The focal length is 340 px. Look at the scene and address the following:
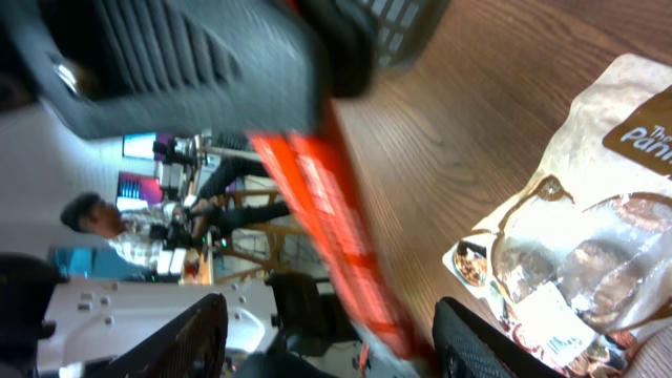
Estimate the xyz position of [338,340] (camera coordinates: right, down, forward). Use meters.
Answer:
(0.007, 0.184, 0.407)

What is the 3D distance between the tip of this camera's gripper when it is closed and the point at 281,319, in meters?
0.291

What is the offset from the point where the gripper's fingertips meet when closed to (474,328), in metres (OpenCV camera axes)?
(0.030, -0.005, -0.023)

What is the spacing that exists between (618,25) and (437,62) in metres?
0.196

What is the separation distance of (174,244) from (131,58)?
1.871m

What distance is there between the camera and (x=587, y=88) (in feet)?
0.877

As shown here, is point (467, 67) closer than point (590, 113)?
No

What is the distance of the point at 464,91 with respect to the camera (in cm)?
38.7

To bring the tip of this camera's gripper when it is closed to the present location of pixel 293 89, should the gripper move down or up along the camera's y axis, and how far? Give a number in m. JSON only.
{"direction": "up", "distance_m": 0.051}

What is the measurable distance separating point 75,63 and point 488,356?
0.107 m

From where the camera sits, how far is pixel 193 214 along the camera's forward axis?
5.780 feet

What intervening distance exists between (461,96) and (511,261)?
198mm

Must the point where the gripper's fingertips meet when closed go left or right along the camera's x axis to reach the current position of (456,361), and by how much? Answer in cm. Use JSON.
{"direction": "right", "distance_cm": 3.0}

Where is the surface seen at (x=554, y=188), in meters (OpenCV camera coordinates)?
(0.181, 0.001, 0.276)

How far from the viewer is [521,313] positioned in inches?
10.63

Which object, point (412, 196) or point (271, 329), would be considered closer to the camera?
point (271, 329)

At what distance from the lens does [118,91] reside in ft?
0.259

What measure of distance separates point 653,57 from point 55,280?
50.3 centimetres

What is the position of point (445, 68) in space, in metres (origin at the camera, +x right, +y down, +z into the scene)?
(0.139, -0.146, 0.418)

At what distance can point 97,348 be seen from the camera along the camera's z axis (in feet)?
0.905

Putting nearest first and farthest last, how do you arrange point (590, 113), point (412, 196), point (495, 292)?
point (590, 113) → point (495, 292) → point (412, 196)

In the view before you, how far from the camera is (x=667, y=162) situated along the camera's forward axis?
0.678 ft

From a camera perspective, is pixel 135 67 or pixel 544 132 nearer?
pixel 135 67

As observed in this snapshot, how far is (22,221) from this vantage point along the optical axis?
117.37 inches

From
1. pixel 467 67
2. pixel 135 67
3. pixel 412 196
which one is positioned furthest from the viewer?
pixel 412 196

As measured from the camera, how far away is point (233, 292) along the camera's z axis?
349mm
